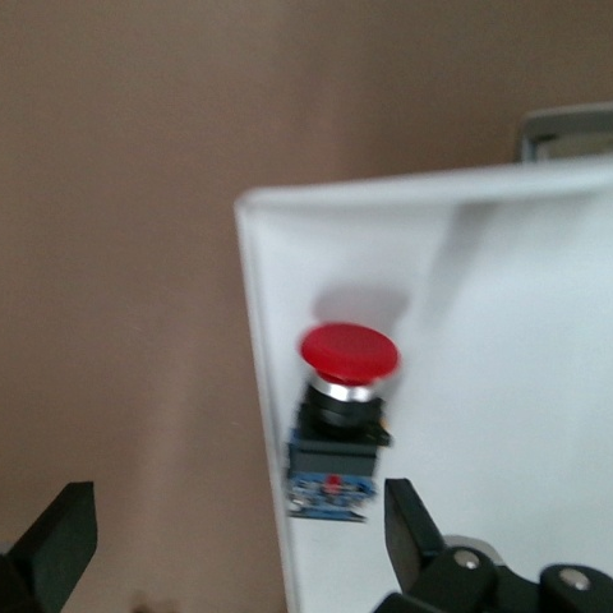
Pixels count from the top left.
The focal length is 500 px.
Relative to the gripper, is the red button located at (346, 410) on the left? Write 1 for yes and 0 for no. 0
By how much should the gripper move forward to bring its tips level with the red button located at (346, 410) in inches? 4.6 in
